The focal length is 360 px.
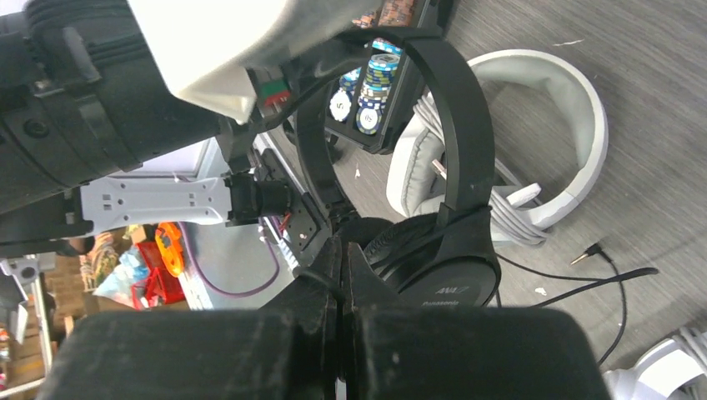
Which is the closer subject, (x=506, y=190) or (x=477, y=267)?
(x=477, y=267)

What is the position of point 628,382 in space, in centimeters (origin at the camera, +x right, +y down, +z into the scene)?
(21.1, 13.5, 27.0)

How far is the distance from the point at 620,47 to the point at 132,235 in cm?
348.5

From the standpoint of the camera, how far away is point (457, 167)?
15.7cm

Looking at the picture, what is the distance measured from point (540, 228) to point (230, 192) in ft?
1.336

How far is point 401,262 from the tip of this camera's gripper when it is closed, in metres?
0.039

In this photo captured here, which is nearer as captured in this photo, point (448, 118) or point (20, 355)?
point (448, 118)

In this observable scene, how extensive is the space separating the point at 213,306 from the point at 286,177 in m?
0.458

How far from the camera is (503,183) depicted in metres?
0.386

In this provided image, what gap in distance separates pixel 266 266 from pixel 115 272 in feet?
9.443

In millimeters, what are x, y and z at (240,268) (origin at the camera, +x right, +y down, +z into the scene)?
(-239, 141, 792)

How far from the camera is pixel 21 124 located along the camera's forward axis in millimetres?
105

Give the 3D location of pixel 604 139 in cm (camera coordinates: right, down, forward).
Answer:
(20.1, -5.1, 28.1)

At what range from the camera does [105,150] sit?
0.121 m

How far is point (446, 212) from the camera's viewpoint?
17.2cm

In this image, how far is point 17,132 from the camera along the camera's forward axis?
0.106 metres

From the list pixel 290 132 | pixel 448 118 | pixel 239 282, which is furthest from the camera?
pixel 239 282

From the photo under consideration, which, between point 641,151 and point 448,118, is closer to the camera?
point 448,118

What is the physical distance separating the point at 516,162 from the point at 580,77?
10.2 cm

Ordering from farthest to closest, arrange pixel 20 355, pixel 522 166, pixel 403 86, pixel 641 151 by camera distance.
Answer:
1. pixel 20 355
2. pixel 403 86
3. pixel 522 166
4. pixel 641 151

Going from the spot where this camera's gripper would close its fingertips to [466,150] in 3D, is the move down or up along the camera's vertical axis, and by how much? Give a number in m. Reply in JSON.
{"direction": "up", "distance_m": 0.041}

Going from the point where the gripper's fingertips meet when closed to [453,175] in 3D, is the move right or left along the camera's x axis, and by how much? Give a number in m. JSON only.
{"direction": "right", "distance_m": 0.050}

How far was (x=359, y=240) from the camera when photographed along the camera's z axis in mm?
239

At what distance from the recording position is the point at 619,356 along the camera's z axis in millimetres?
323

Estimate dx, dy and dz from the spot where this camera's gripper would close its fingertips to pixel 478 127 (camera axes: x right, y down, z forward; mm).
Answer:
(59, -52, 6)

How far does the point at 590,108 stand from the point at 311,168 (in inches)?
9.05

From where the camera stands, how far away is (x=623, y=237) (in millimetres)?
316
